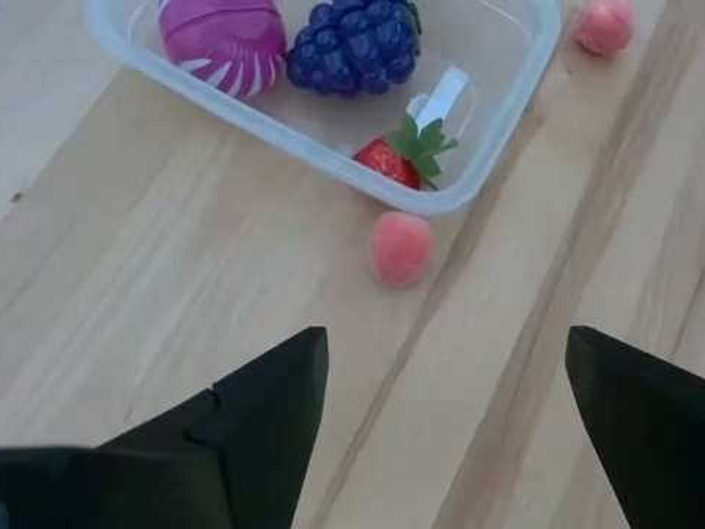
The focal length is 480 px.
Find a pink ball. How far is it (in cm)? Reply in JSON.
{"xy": [403, 246], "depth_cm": 20.0}
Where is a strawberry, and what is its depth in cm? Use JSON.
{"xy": [391, 156], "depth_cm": 20.5}
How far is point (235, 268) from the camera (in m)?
0.218
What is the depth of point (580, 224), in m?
0.239
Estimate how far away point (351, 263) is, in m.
0.224
